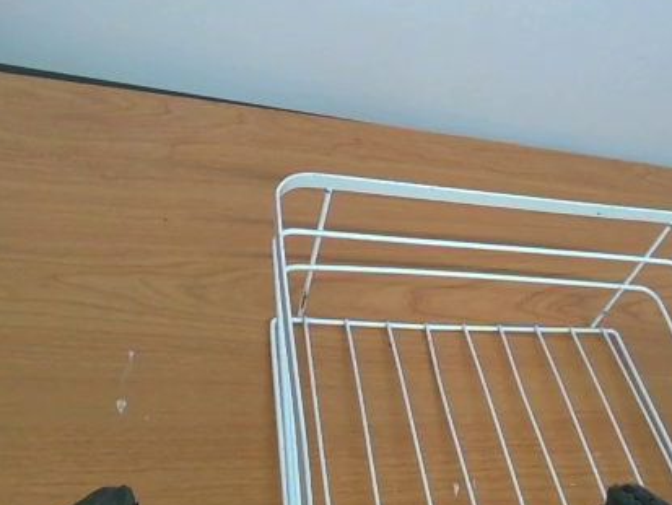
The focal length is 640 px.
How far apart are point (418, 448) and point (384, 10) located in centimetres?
34.8

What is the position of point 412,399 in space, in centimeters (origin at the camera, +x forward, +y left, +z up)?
(41.7, -5.1, -9.8)

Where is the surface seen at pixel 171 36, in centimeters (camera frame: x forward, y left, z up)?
(53.9, 13.5, 17.7)

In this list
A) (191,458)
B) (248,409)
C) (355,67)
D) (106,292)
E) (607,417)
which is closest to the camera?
(191,458)

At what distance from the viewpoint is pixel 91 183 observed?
46.9cm

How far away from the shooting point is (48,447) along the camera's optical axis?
342 mm

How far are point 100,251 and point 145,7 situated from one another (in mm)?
210

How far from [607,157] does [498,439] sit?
1.228 ft

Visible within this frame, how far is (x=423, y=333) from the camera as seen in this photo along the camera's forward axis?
0.455 meters

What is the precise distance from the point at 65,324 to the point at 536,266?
0.361 metres

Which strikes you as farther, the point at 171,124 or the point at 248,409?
the point at 171,124

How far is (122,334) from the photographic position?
1.304 ft

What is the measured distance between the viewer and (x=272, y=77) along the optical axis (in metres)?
0.576

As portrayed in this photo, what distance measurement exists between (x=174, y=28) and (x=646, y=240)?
1.505 ft

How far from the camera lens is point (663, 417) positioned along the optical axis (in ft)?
1.499

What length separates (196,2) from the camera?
516 mm

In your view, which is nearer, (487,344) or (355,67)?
(487,344)

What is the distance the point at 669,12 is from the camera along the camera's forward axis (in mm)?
543

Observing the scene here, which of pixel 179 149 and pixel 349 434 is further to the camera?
pixel 179 149

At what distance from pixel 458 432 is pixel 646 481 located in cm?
14.0

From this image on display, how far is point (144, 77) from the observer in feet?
1.861

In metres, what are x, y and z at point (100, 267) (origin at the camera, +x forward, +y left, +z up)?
(0.424, 0.155, -0.011)

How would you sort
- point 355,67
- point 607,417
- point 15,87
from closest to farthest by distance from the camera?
1. point 607,417
2. point 15,87
3. point 355,67
